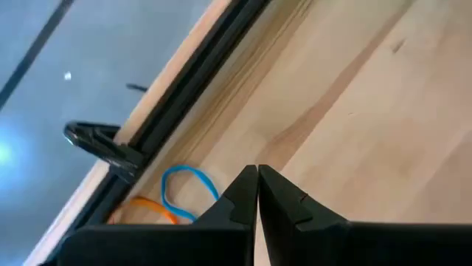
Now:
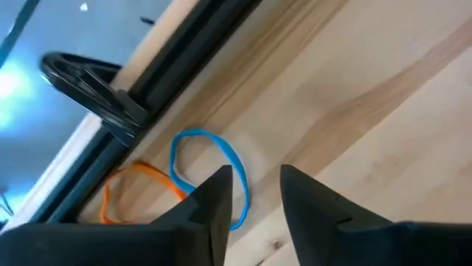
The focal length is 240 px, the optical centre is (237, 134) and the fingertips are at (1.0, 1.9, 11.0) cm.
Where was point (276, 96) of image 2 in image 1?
[234, 134]
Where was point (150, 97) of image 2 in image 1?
[145, 145]
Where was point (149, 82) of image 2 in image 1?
[143, 135]
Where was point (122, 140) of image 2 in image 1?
[125, 179]
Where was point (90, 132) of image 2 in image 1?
[100, 176]
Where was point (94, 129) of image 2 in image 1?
[103, 173]
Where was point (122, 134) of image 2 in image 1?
[125, 174]
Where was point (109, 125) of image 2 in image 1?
[115, 168]
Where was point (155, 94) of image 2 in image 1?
[148, 143]
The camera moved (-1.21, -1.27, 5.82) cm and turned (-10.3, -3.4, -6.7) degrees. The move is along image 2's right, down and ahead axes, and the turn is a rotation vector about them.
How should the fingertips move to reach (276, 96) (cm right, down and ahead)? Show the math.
In image 1: (234, 134)
Lens distortion: small
Corrected for the turn = (234, 134) rotated by (10.3, 3.4, 6.7) degrees = (251, 91)
Shift in x = 251 − 276 = -25 px
Pixels from centre = 251 − 237 = 14 px
Depth = (focal length × move right − pixels from centre × move ahead) ÷ shift = (240 × (-1.21) − 14 × 5.82) ÷ (-25) = (-290.4 − 81.48) ÷ (-25) = -371.88 ÷ (-25) = 14.9 cm
Right of the camera = (x − centre x) × depth ÷ focal length = (276 − 237) × 14.9 ÷ 240 = 2.4 cm
Down from the camera = (y − centre y) × depth ÷ focal length = (96 − 134) × 14.9 ÷ 240 = -2.4 cm
From the fingertips = (right, down, depth) − fingertips = (2.4, -2.4, 14.9) − (1.0, 1.9, 11.0) = (1.4, -4.3, 3.9) cm
Between the fingers? no
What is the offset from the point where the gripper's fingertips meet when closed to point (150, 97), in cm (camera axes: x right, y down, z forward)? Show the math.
In image 1: (145, 145)
Lens distortion: small, but there's too little parallax to triangulate reliably
Depth by eye ≈ 13.9 cm
Right of the camera = (x − centre x) × depth ÷ focal length = (150 − 237) × 13.9 ÷ 240 = -5.0 cm
Down from the camera = (y − centre y) × depth ÷ focal length = (97 − 134) × 13.9 ÷ 240 = -2.1 cm
From the fingertips = (right, down, depth) − fingertips = (-5.0, -2.1, 13.9) − (1.0, 1.9, 11.0) = (-6.0, -4.0, 2.9) cm
Between the fingers? no
